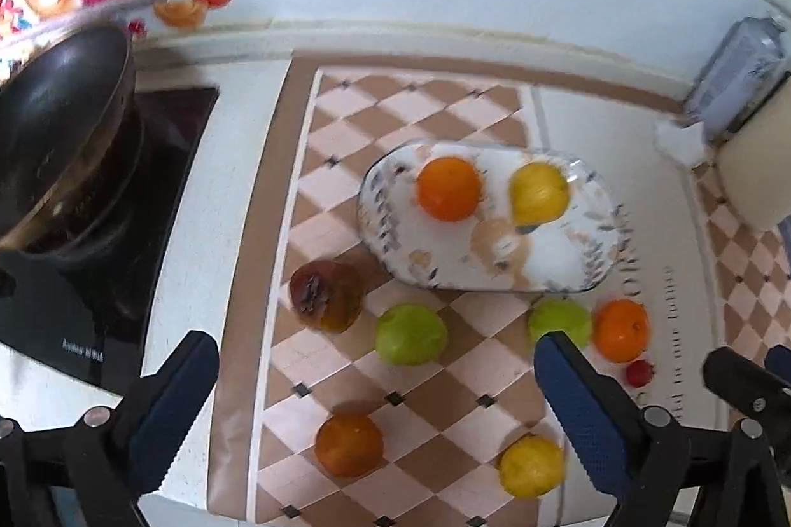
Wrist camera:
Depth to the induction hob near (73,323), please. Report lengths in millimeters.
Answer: 341 mm.
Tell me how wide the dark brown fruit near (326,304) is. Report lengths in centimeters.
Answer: 6.5 cm.
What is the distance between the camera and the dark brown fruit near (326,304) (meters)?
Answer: 0.304 m.
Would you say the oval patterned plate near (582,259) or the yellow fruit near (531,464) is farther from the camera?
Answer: The oval patterned plate.
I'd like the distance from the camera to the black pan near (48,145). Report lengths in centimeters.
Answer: 38.0 cm.
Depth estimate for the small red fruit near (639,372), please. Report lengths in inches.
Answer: 11.8 in.
